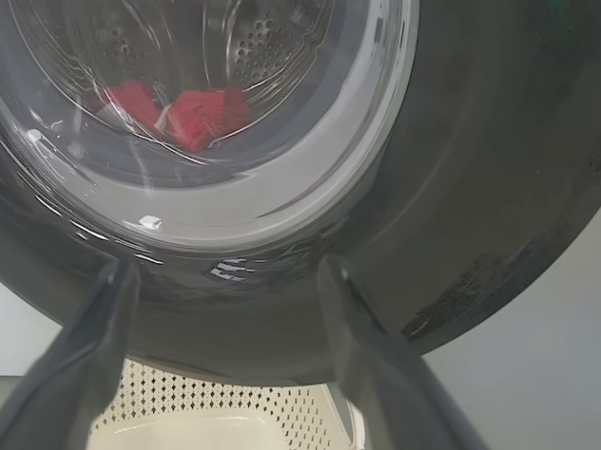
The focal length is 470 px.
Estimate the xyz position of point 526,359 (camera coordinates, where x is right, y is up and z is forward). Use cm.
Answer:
(33.2, -20.0, 76.1)

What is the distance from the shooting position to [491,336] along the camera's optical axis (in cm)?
78.2

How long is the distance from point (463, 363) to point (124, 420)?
1.579 feet

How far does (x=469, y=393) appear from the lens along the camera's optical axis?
2.251 ft

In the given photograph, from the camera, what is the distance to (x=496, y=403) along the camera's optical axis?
68.6 centimetres

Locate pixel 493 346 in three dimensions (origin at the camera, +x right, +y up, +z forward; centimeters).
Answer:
(28.7, -18.3, 76.9)

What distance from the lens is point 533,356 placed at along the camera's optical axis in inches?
30.37

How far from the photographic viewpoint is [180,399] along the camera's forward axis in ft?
1.830

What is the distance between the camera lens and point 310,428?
1.726ft

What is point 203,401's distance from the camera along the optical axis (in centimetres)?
56.8

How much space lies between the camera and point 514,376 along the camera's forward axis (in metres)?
0.729

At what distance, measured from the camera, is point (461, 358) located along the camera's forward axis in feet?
2.413

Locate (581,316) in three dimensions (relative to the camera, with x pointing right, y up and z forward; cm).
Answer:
(46.9, -15.4, 86.8)
